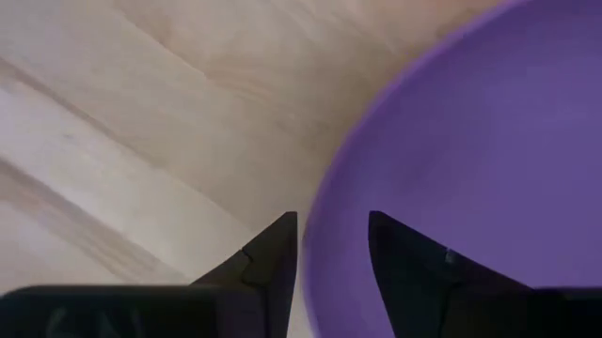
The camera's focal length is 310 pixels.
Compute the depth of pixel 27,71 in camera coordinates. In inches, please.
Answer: 5.1 inches from the camera.
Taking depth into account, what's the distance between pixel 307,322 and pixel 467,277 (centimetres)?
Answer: That's roughly 11.2 centimetres.
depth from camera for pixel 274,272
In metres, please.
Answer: The depth is 0.064 metres.
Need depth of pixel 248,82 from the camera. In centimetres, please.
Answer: 11.6 centimetres, roughly.
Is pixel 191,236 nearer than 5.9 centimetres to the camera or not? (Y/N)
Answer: N
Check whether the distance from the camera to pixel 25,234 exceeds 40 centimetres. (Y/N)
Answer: N
